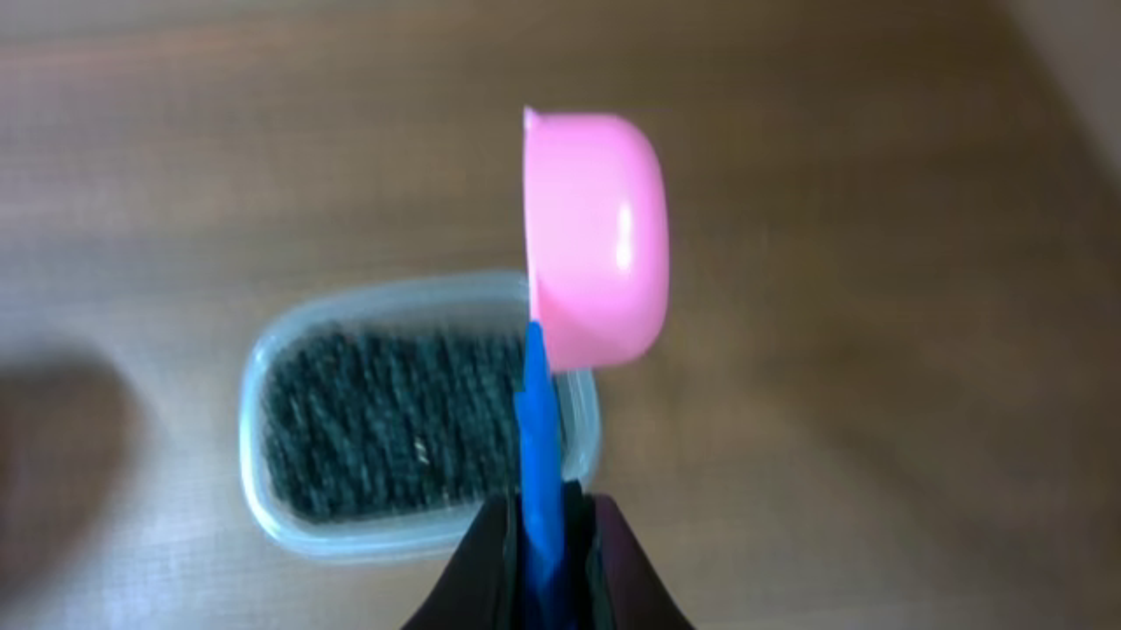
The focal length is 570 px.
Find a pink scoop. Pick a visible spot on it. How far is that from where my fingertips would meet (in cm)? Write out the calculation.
Where the fingertips would meet: at (553, 522), depth ≈ 9.5 cm
Pink scoop: at (598, 238), depth ≈ 12.7 cm
Forward = object depth − fingertip depth = 12.7 − 9.5 = 3.2 cm
Right of the fingertips ≈ 1.0 cm
Down from the fingertips ≈ -5.2 cm
Total distance = √(forward² + right² + down²) = √(3.2² + 1.0² + (-5.2)²) = 6.2 cm
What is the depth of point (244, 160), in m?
0.393
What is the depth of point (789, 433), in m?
0.327
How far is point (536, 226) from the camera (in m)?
0.128
